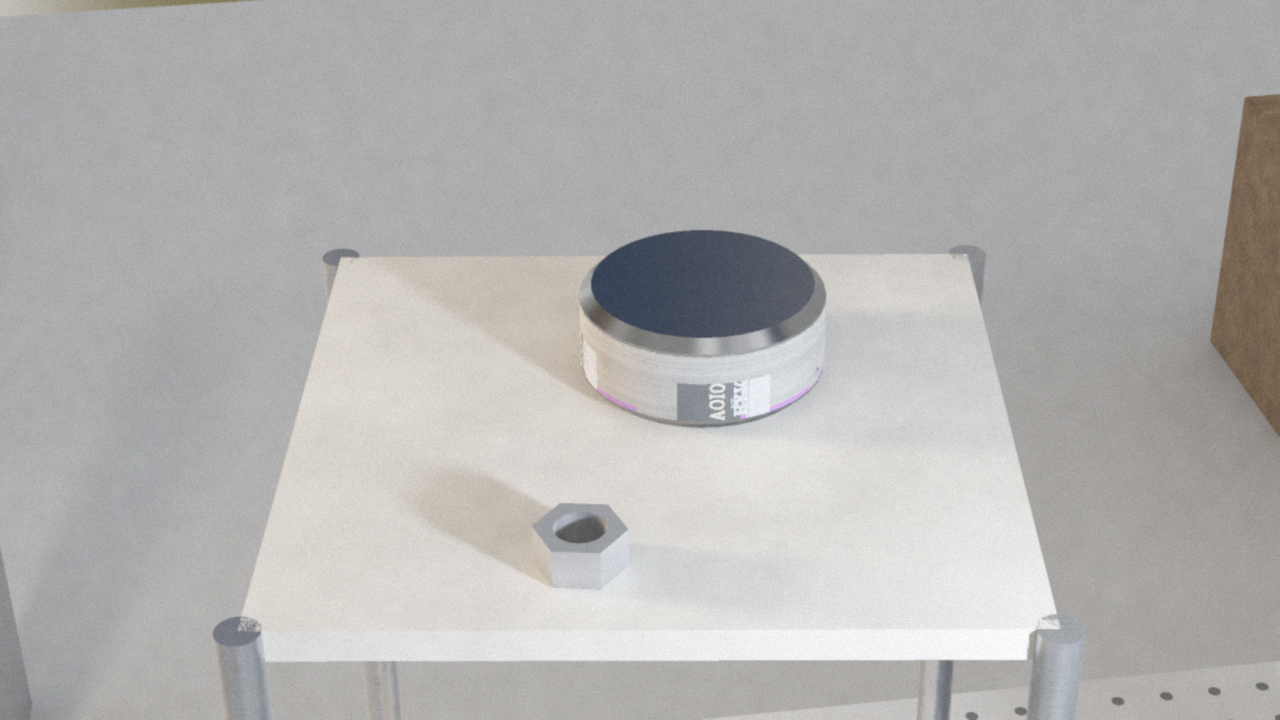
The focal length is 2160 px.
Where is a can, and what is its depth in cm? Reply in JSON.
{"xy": [702, 328], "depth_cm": 71.5}
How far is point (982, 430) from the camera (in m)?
0.724
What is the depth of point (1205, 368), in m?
3.704
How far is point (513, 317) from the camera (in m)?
0.794
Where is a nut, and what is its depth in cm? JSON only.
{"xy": [580, 545], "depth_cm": 64.8}
